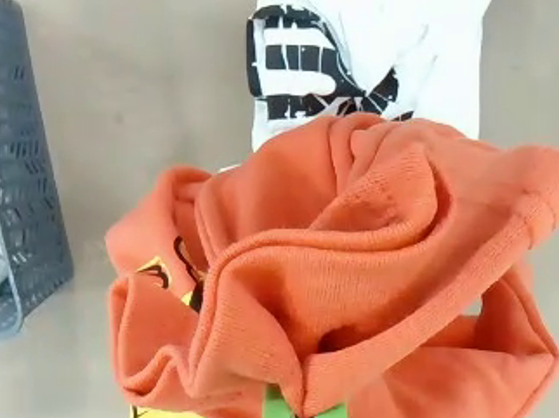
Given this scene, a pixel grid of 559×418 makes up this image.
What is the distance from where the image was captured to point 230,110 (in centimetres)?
54.3

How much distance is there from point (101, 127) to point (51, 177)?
68 mm

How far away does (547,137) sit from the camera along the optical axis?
1.707ft

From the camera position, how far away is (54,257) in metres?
0.540

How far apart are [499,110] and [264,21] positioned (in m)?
0.217

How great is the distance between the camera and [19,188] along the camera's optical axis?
1.624 ft

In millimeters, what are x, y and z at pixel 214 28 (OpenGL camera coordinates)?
(-57, 158, -533)

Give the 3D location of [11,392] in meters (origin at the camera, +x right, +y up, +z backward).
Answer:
(-0.287, -0.194, -0.609)

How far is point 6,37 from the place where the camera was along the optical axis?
50.4cm

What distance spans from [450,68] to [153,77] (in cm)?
25.6

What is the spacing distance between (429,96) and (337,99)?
7.5 cm

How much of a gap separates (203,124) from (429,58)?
20.2 centimetres

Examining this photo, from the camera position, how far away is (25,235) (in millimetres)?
488

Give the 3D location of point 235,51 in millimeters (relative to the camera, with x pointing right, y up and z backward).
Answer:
(-39, 137, -534)

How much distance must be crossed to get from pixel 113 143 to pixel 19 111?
3.57 inches

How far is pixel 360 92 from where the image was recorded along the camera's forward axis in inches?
18.15

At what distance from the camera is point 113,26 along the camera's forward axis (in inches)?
21.28

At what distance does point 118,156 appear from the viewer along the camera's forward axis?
55.8cm
